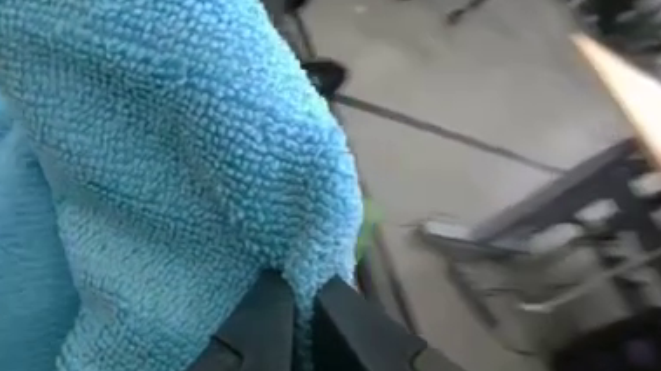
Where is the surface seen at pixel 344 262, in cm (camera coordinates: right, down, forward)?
(0.2, 1.3, 10.0)

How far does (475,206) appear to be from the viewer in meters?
2.722

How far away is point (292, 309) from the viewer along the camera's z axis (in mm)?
85

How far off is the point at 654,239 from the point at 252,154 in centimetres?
250.4

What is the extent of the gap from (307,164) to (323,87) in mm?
688

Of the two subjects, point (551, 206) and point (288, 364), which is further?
point (551, 206)

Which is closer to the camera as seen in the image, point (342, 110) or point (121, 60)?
point (121, 60)

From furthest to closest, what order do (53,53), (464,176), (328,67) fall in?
(464,176)
(328,67)
(53,53)

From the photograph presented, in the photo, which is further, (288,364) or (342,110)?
(342,110)

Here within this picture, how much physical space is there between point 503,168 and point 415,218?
1.004m

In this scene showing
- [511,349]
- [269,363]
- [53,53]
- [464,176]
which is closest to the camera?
[269,363]

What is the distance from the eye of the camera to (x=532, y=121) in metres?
3.814

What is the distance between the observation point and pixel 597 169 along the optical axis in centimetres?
219.5

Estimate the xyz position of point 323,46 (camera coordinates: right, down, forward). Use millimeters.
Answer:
(-42, -644, 2632)

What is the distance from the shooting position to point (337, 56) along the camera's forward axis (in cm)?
266.4

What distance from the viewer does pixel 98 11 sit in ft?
0.299

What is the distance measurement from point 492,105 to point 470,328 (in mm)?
1752

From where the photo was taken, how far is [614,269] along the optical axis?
2508 millimetres

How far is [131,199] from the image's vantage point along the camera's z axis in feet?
0.335

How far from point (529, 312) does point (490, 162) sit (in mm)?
883

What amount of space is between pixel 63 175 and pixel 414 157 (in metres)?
2.549

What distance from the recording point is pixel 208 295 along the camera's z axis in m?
0.104

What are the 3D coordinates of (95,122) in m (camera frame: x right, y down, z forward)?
(-0.043, -0.012, 0.098)
